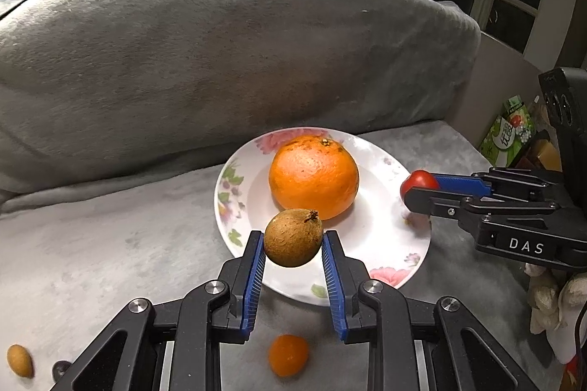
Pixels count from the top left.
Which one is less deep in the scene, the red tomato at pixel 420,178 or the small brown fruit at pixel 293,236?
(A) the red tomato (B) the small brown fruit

B

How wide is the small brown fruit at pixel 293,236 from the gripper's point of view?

1 inch

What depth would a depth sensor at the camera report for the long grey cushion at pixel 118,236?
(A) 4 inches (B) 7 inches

B

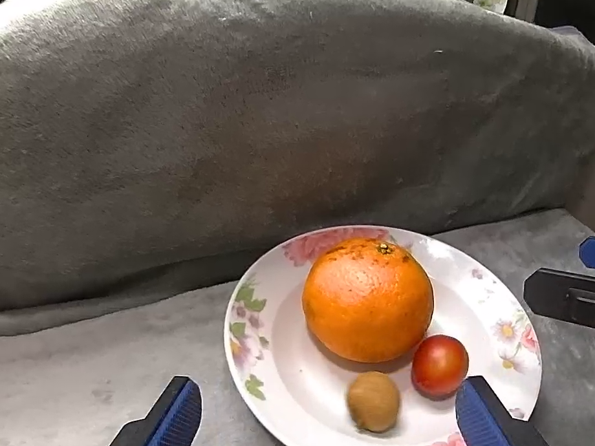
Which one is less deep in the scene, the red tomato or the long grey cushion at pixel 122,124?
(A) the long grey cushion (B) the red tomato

A

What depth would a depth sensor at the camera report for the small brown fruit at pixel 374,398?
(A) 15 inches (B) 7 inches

B

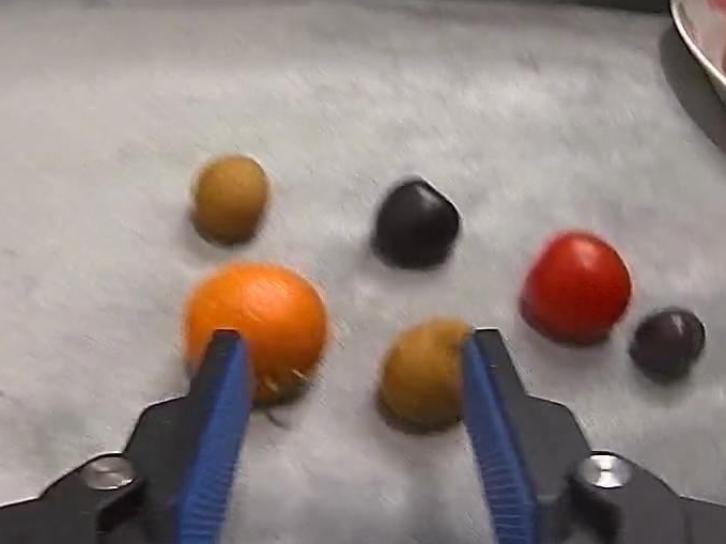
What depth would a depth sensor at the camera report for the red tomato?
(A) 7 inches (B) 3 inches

A

